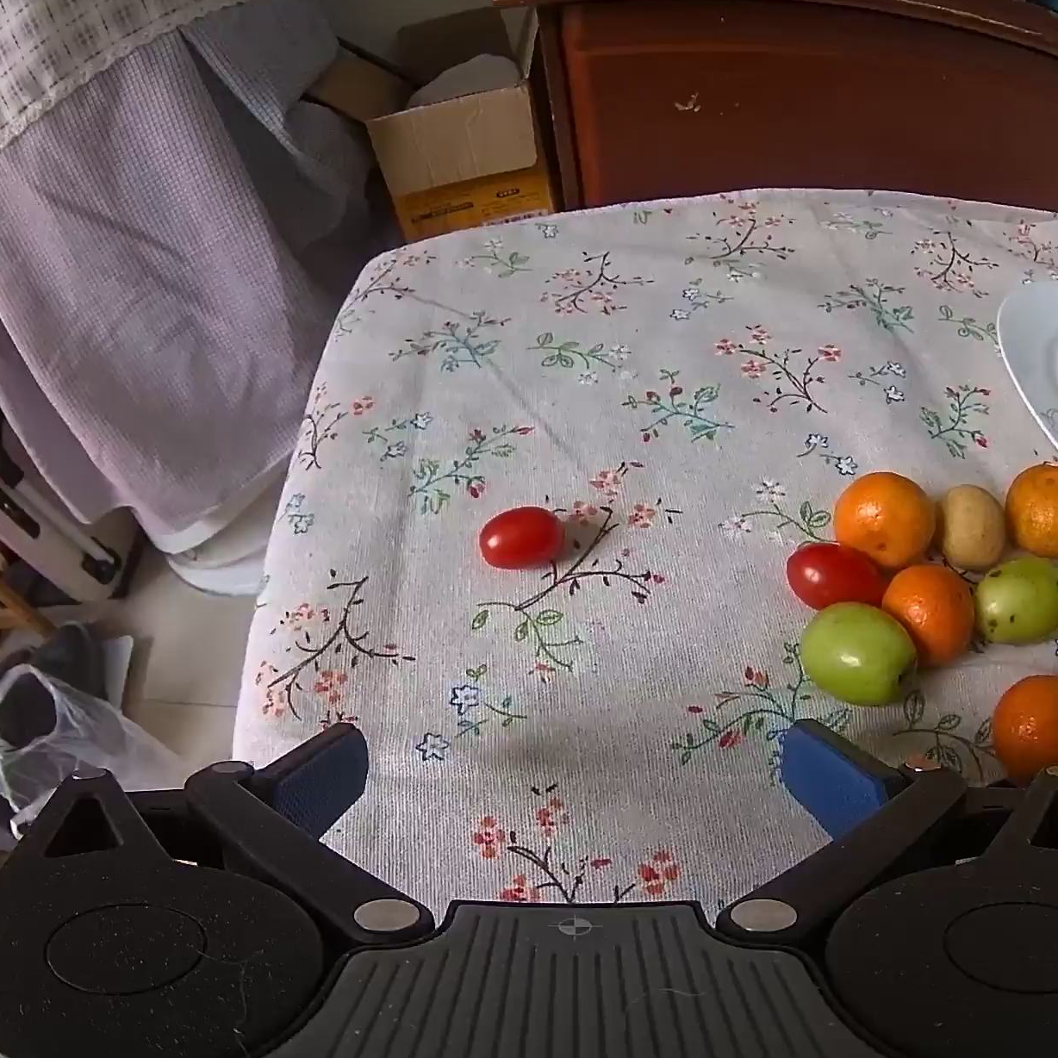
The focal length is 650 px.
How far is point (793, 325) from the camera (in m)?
0.27
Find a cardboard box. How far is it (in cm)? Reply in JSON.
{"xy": [457, 162], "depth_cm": 41.2}
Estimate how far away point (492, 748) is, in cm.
17.7
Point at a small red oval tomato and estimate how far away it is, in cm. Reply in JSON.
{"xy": [525, 535], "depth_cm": 20.2}
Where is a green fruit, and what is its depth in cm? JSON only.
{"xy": [855, 652], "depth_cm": 15.8}
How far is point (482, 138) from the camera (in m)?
0.40
